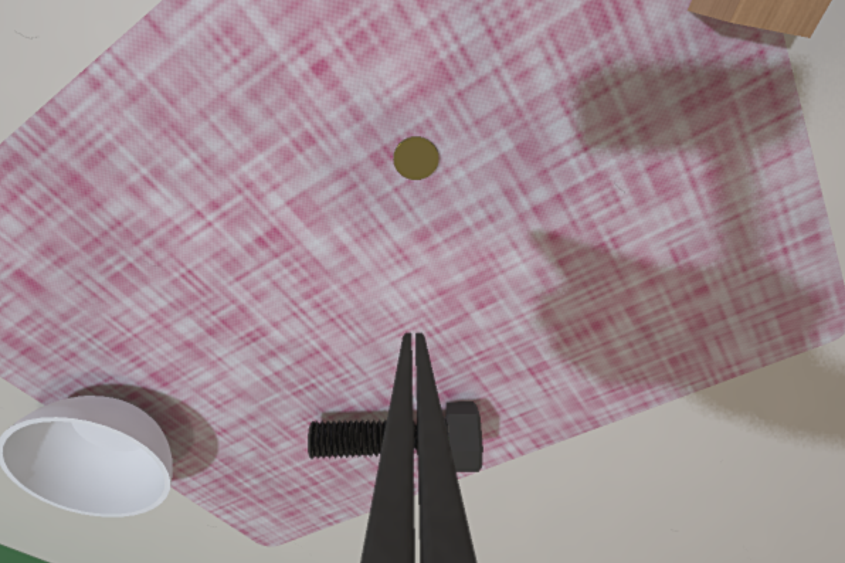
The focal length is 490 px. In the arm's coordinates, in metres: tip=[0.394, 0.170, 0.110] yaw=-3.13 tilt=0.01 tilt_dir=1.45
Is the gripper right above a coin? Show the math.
Coin: at (416, 158)
Where the gripper would land: (410, 152)
Offset right in the image: about 0.003 m
Offset up in the image: about -0.002 m
Image right, in the arm's axes = (cos(yaw), sin(yaw)) = (cos(-3.13), sin(-3.13)) = (-1.000, -0.012)
Image up, in the arm's axes = (-sin(yaw), cos(yaw)) = (0.012, -1.000)
Move = offset right * image right + offset up * image up = 0.003 * (-1.000, -0.012) + (-0.002) * (0.012, -1.000) = (-0.003, 0.002) m
Goal = tip + move = (0.394, 0.170) + (-0.003, 0.002) = (0.391, 0.172) m
Distance to move = sqrt((-0.003)^2 + 0.002^2) = 0.004 m
Lined up (within 0.02 m)? 0.004 < 0.02, so yes
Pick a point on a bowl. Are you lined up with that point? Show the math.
Bowl: at (90, 457)
Where the gripper would land: (410, 152)
Offset right in the image: about -0.193 m
Offset up in the image: about -0.188 m
Image right, in the arm's axes = (cos(yaw), sin(yaw)) = (cos(-3.13), sin(-3.13)) = (-1.000, -0.012)
Image up, in the arm's axes = (-sin(yaw), cos(yaw)) = (0.012, -1.000)
Move = offset right * image right + offset up * image up = -0.193 * (-1.000, -0.012) + (-0.188) * (0.012, -1.000) = (0.191, 0.190) m
Goal = tip + move = (0.394, 0.170) + (0.191, 0.190) = (0.585, 0.360) m
Distance to move = sqrt(0.191^2 + 0.190^2) = 0.269 m
Lined up (within 0.02 m)? 0.269 >= 0.02, so no
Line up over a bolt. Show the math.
Bolt: at (372, 436)
Where the gripper would land: (410, 152)
Offset right in the image: about -0.022 m
Offset up in the image: about -0.154 m
Image right, in the arm's axes = (cos(yaw), sin(yaw)) = (cos(-3.13), sin(-3.13)) = (-1.000, -0.012)
Image up, in the arm's axes = (-sin(yaw), cos(yaw)) = (0.012, -1.000)
Move = offset right * image right + offset up * image up = -0.022 * (-1.000, -0.012) + (-0.154) * (0.012, -1.000) = (0.020, 0.154) m
Goal = tip + move = (0.394, 0.170) + (0.020, 0.154) = (0.414, 0.324) m
Distance to move = sqrt(0.020^2 + 0.154^2) = 0.155 m
Lined up to begin with (within 0.02 m)? 0.155 >= 0.02, so no
